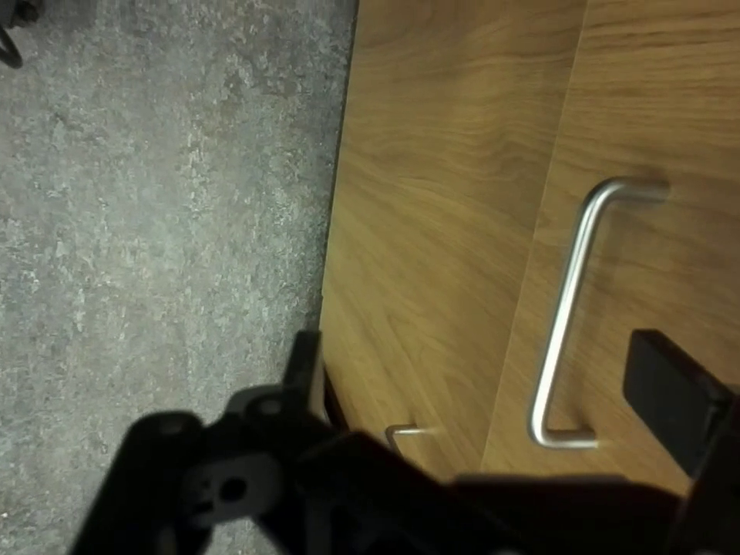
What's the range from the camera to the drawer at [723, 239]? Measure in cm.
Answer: I'd estimate 18.8 cm.
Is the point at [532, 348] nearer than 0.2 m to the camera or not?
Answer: No
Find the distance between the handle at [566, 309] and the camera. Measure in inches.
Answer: Close to 8.9 in.
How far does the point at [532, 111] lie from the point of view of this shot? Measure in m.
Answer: About 0.347 m.
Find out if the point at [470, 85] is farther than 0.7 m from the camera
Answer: No
